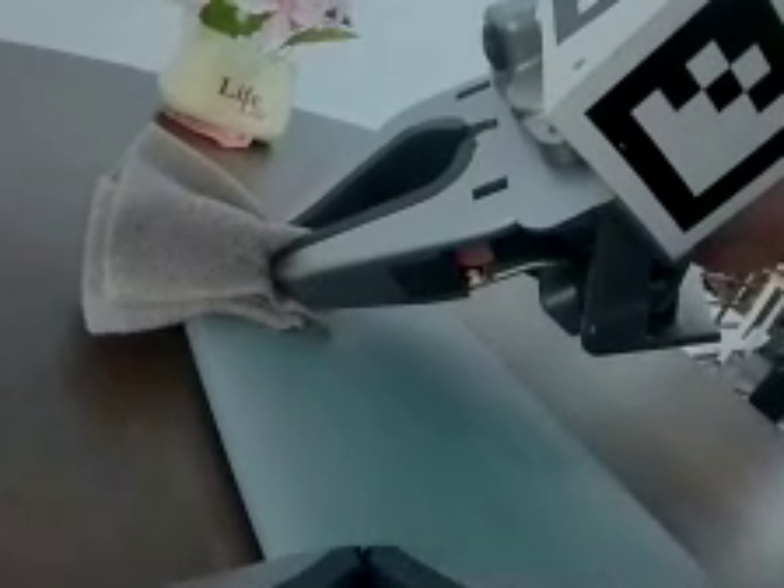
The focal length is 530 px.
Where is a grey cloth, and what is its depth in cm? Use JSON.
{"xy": [183, 243], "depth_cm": 19.0}
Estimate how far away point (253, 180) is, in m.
0.41
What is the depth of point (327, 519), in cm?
14.7
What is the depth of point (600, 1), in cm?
12.1
